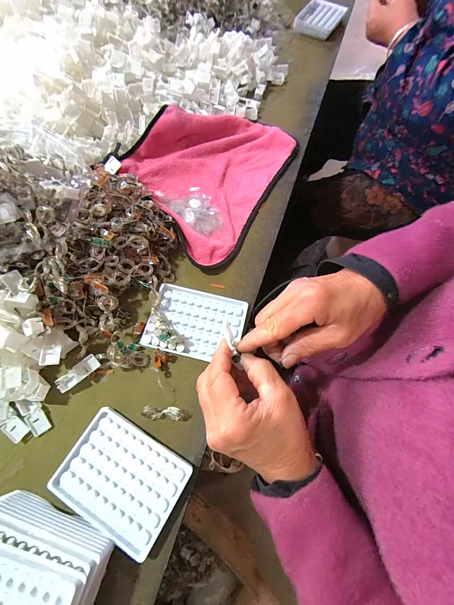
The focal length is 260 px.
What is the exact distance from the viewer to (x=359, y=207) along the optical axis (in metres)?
0.68

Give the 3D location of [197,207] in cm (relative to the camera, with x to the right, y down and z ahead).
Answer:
(-4.9, -15.8, 43.3)

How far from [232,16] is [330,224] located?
50.8 centimetres

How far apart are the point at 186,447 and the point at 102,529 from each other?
0.358 feet

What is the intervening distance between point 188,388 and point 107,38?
667 millimetres

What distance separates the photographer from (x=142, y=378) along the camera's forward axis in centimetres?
33.8

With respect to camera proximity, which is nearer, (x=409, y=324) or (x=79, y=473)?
(x=409, y=324)

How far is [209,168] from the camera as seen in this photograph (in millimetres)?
473

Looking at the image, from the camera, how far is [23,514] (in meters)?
0.26

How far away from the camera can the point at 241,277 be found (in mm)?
397

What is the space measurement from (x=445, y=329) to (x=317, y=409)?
0.586 ft

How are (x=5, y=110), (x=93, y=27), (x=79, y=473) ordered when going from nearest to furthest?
(x=79, y=473) → (x=5, y=110) → (x=93, y=27)

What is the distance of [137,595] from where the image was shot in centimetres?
25.7

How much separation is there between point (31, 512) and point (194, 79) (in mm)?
733

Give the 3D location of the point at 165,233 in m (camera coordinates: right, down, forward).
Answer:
(-0.090, -0.100, 0.380)

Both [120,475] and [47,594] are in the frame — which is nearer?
[47,594]

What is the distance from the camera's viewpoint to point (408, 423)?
0.20 metres

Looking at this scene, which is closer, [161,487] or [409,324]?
[409,324]

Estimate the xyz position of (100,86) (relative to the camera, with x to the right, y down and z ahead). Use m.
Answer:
(-0.209, -0.356, 0.430)

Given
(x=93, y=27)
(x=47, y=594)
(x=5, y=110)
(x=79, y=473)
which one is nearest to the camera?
(x=47, y=594)

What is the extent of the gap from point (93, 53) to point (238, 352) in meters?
0.57

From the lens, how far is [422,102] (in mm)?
502

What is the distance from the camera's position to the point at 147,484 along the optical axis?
28.6cm
